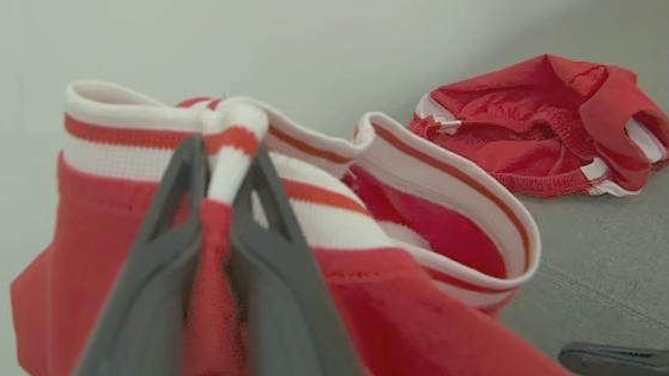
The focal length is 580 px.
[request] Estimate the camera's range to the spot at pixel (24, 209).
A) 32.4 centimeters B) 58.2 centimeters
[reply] B) 58.2 centimeters
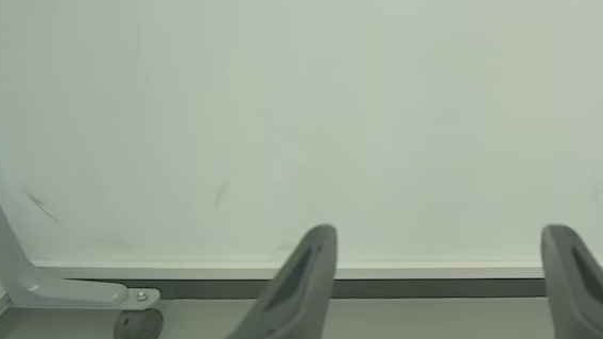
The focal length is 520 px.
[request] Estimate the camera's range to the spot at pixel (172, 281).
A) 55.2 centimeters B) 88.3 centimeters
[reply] B) 88.3 centimeters
